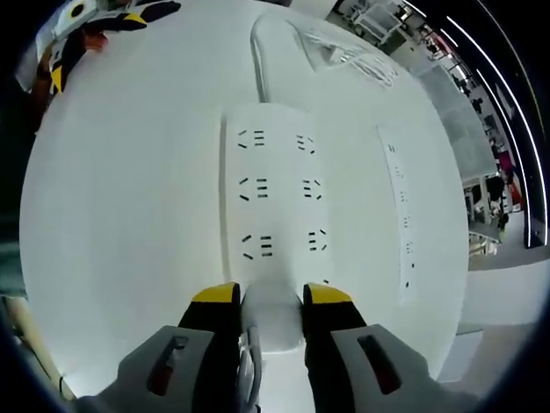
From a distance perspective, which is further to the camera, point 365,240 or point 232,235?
point 365,240

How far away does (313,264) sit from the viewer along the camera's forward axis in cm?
15.0

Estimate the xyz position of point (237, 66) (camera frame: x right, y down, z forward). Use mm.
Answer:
(-51, -192, 197)

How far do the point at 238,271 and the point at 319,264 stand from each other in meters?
0.069

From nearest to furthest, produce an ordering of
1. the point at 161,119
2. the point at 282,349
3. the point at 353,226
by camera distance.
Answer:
the point at 282,349
the point at 161,119
the point at 353,226

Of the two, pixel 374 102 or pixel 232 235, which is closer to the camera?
pixel 232 235

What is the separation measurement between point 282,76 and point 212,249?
0.241m

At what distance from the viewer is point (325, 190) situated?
7.95 inches

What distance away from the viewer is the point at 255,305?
0.091 m

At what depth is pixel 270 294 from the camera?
10.0 cm

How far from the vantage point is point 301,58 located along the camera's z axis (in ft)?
0.789

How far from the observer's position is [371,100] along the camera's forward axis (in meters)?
0.279

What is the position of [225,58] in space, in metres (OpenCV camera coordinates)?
(-0.070, -0.210, 0.194)

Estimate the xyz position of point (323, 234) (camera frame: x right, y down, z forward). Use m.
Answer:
(0.044, 0.025, 0.161)

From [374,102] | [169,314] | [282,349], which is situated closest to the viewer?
[282,349]

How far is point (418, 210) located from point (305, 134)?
0.269m

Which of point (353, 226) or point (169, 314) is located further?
point (353, 226)

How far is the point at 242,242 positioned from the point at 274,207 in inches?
1.44

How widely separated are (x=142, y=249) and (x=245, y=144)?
13.3 centimetres

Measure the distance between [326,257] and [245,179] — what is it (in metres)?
0.098

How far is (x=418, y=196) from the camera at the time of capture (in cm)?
27.7

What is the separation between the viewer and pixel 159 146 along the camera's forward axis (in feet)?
0.498

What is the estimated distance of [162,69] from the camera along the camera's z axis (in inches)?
6.38
